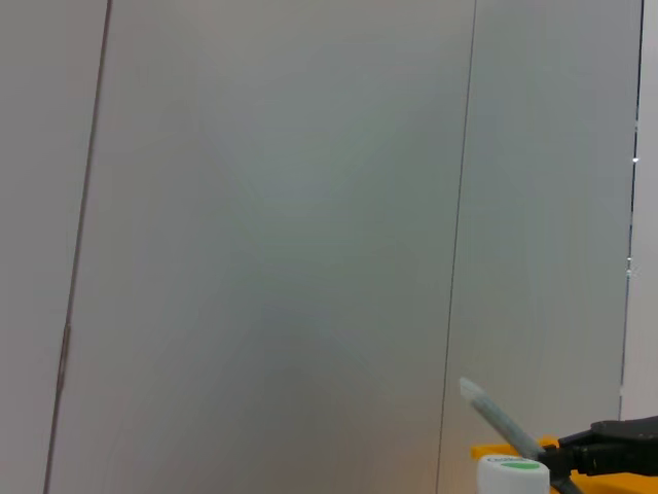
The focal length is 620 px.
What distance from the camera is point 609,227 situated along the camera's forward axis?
904mm

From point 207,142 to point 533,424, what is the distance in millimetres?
541

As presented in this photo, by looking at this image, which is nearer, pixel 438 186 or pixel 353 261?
pixel 353 261

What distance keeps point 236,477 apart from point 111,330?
0.16m

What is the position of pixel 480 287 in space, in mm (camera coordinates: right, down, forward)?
(180, 43, 714)

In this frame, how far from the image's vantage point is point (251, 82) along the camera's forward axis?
52.1 cm

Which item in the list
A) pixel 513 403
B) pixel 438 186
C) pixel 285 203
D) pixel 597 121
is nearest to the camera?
pixel 285 203

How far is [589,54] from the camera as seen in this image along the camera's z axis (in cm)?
87.2

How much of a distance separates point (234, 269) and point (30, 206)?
16.0 cm

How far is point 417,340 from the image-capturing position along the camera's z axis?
646mm

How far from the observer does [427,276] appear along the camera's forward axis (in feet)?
2.15

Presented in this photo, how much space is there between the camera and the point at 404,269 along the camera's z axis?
0.63 m

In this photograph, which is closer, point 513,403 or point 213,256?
point 213,256

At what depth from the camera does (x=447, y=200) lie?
677mm

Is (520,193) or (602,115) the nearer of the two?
(520,193)

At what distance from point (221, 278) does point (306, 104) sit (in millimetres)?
175

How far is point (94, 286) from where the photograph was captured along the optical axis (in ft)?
1.45

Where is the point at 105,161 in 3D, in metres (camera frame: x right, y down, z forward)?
(-0.154, -0.063, 0.448)

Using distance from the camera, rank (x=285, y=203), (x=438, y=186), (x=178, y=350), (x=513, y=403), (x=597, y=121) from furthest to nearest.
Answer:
(x=597, y=121) → (x=513, y=403) → (x=438, y=186) → (x=285, y=203) → (x=178, y=350)

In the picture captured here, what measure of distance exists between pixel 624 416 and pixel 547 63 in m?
0.52

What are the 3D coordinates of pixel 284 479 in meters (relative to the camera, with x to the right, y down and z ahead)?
(-0.033, 0.197, 0.542)

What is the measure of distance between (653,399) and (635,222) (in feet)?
0.85

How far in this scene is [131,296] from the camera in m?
0.46
